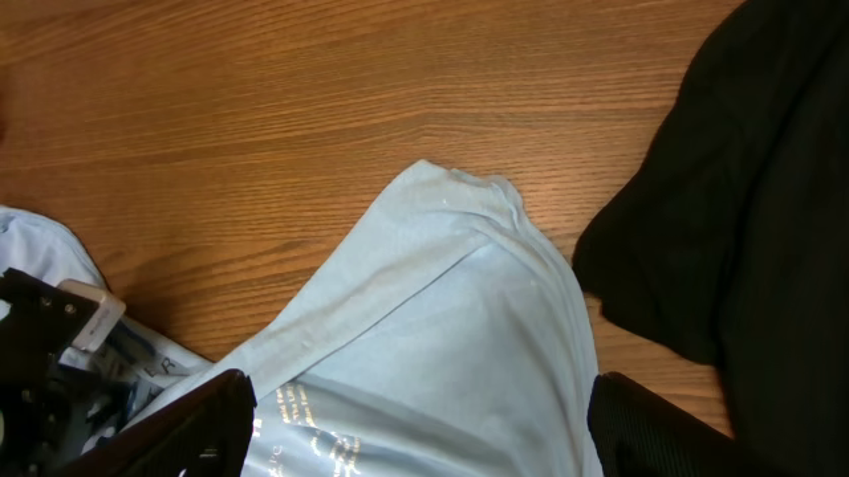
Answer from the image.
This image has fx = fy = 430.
How far is the grey garment located at (426, 346) from the end effector fingertips?
about 9.9 inches
